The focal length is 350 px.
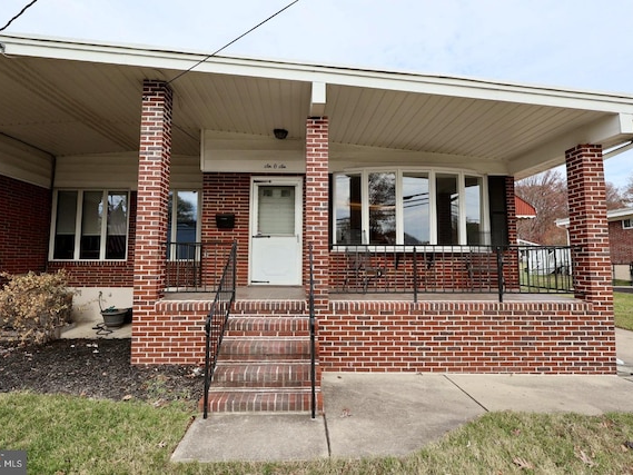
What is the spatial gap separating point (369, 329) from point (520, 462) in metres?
2.14

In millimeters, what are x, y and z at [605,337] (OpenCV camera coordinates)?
(3742, 1297, 4621)

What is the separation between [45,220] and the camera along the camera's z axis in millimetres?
7101

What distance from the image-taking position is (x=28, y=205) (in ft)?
22.0

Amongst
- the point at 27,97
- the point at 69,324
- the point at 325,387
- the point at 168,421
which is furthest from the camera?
the point at 69,324

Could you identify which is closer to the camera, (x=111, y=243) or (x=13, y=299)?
(x=13, y=299)

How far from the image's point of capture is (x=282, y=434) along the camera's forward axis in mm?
2799

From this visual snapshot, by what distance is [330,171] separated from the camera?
6472 mm

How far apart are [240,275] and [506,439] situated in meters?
4.56

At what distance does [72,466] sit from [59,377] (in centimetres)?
202

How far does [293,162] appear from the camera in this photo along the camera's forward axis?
6275 mm

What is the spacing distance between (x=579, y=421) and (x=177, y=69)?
5.43 m

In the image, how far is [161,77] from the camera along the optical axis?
4288mm

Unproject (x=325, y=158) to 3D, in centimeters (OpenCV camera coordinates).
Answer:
(11, -102, 450)

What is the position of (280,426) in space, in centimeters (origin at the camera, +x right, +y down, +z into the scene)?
(-30, 160, 293)

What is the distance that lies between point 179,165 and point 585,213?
703cm

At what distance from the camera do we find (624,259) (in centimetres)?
1837

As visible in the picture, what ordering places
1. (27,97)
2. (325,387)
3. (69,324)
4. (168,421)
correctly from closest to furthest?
(168,421), (325,387), (27,97), (69,324)

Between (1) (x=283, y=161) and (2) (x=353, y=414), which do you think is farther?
(1) (x=283, y=161)

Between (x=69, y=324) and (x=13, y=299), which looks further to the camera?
(x=69, y=324)

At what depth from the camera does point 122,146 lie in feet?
22.6

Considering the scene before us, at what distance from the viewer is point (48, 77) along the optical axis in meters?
4.33

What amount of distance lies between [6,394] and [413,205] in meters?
6.24
